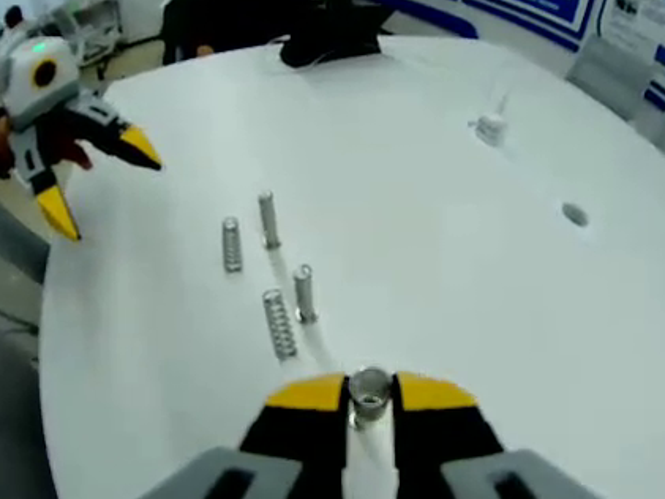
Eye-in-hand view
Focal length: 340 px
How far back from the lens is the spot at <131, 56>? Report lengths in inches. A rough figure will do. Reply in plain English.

Around 119 inches.

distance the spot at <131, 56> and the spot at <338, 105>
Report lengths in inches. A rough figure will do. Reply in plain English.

Roughly 163 inches.

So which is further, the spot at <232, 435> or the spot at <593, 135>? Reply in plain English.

It's the spot at <593, 135>.

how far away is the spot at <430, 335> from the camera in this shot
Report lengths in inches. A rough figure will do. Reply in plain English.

Close to 9 inches.

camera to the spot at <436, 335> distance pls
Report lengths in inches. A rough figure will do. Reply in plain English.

9 inches from the camera.

